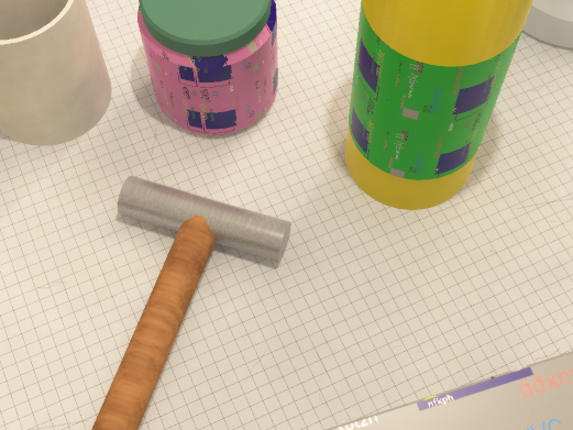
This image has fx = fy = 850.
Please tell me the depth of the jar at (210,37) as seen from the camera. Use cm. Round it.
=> 51
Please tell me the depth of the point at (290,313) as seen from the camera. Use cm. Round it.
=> 54
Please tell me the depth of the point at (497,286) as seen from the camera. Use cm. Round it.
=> 55
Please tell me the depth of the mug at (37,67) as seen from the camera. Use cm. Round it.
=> 53
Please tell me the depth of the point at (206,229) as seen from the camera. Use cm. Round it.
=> 54
